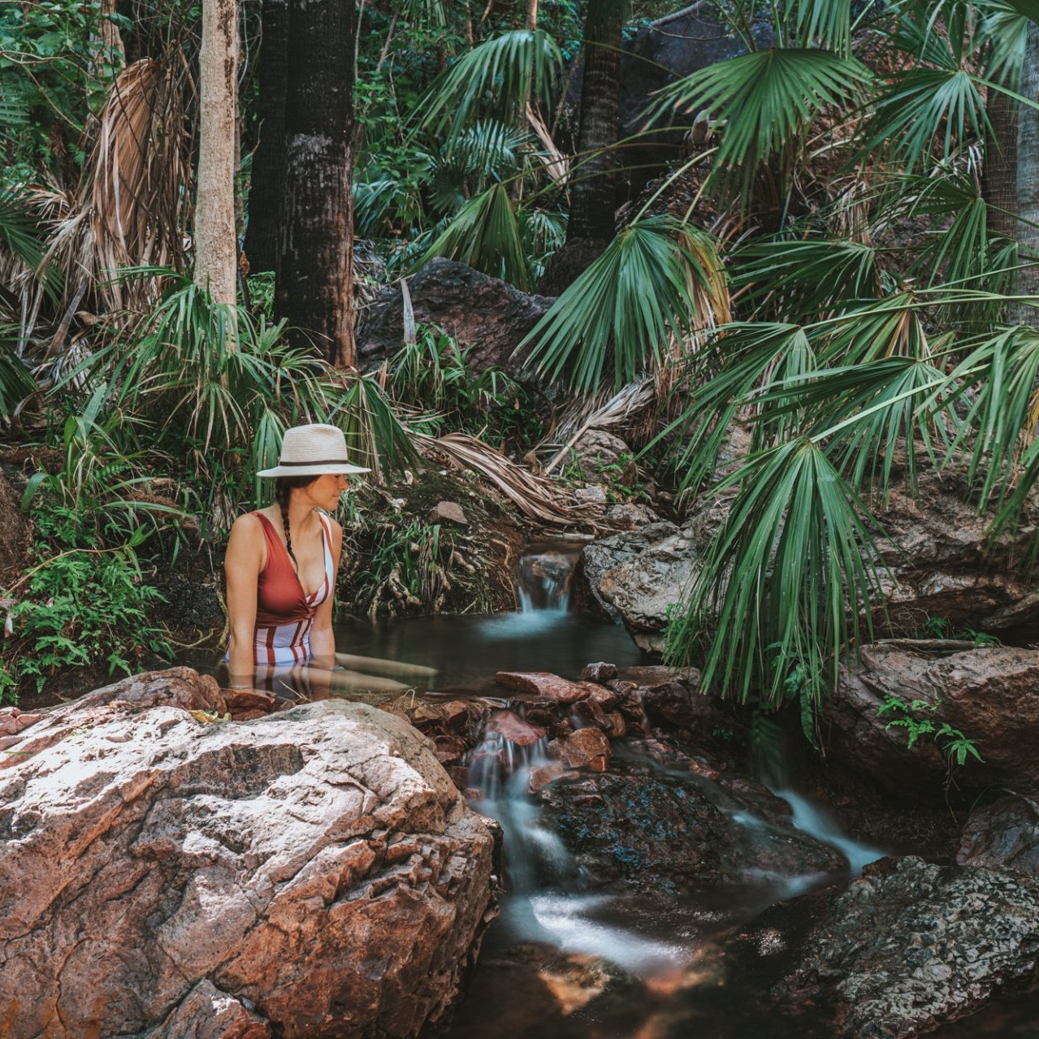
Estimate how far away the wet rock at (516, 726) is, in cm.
440.2
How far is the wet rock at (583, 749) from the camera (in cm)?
435.2
